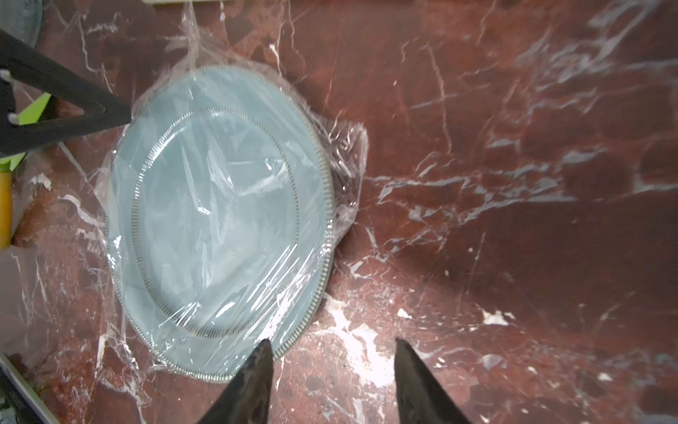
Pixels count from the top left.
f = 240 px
**Question:** How far should you strafe to line up with the plate at pixel [220, 209]?
[A] 88 mm right
[B] 88 mm left
**Answer:** B

**Question:** Give the depth of the plate at pixel [220, 209] relative to the camera.
[A] 375 mm
[B] 755 mm
[C] 187 mm
[D] 93 mm
**Answer:** C

**Question:** vertical gripper-frame offset to the plate at pixel [220, 209] in millimetres?
**Answer:** 7 mm up

